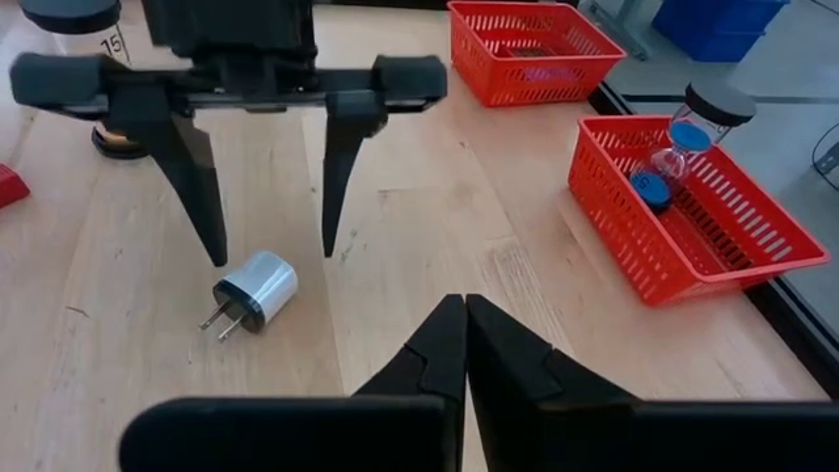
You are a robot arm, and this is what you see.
The red slotted plastic bin at <724, 241> sits on which side of the fingers, left or right?
A: right B: left
A: right
If the gripper moves 60mm in the direction it points, is it still short of the white plug, or not?
A: No B: Yes
B: Yes
If the gripper were to line up with the white plug, would it shift left or right?
A: left B: right
A: left
